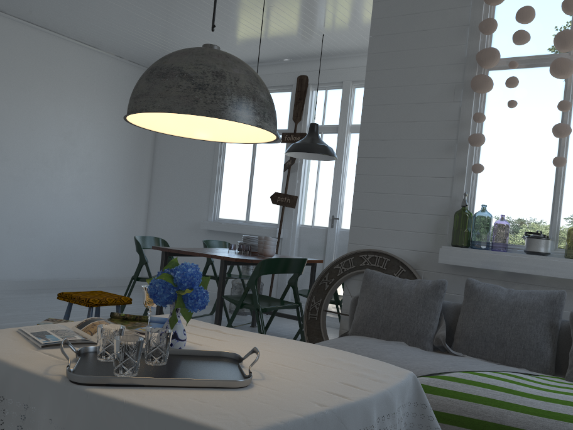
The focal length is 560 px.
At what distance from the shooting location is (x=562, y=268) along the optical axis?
365 centimetres

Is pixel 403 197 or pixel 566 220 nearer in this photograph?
pixel 566 220

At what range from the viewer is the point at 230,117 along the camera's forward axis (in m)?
1.96

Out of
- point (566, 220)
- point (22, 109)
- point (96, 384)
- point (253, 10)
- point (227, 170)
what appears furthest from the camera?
point (227, 170)

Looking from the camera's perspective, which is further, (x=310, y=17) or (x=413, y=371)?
(x=310, y=17)

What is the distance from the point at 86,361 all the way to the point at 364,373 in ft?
3.32

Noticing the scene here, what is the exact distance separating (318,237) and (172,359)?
19.0 ft

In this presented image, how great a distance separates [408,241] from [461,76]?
1342 mm

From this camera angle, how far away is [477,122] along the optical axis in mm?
4096

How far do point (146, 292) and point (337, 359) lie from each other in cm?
88

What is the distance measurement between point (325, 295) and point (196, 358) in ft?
9.00

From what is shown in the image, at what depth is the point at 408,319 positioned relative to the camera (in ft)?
12.1

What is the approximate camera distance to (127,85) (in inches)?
362

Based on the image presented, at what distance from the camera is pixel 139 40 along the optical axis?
805 cm

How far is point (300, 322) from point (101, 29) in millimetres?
5154

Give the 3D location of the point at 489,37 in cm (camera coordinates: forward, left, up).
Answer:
(427, -155, 136)

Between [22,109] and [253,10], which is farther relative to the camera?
[22,109]

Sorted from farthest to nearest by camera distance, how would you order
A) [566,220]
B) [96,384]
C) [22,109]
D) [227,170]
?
1. [227,170]
2. [22,109]
3. [566,220]
4. [96,384]

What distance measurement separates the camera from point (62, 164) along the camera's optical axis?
8.34 meters

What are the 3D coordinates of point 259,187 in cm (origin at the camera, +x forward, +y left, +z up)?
(843, 40, 41)

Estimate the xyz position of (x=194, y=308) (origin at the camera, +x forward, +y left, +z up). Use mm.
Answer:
(2116, 350, -355)

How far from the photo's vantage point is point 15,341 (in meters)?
2.09

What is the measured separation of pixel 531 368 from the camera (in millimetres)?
3298
